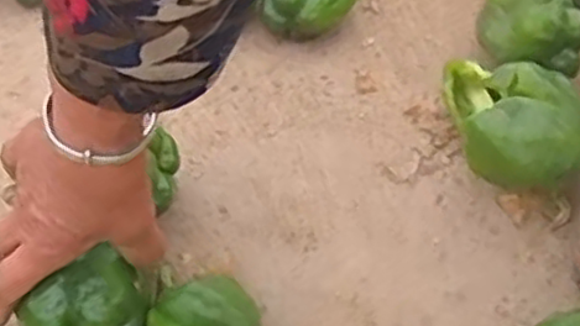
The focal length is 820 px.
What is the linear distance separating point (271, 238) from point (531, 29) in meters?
0.24

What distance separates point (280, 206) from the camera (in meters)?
0.56

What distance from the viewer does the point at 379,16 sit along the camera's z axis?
0.69 meters

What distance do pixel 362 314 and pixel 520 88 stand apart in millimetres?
186

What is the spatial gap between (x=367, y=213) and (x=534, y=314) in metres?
0.12

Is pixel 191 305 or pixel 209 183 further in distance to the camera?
pixel 209 183

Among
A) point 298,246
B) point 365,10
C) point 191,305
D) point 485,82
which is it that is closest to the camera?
point 191,305

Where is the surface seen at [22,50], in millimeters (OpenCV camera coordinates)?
(-220, -93, 658)

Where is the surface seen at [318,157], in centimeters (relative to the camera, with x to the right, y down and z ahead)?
(1.9, -0.4, 58.7)

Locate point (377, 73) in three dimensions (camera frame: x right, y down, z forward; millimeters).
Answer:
(67, -70, 647)

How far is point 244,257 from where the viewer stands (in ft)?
1.74

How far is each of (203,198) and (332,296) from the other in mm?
113

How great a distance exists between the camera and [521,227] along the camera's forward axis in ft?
1.82

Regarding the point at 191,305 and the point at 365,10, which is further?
the point at 365,10

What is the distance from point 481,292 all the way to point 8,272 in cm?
28.4

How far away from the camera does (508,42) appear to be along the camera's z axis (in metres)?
0.61

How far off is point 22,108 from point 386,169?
27.9 centimetres

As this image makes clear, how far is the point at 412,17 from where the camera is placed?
69.1 centimetres

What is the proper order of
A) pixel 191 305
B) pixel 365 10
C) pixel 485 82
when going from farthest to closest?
pixel 365 10 → pixel 485 82 → pixel 191 305

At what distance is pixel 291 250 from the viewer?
0.54m

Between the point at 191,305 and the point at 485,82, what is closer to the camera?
the point at 191,305

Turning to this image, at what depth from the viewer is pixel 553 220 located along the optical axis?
55.6 cm

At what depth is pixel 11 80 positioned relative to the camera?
2.084 ft
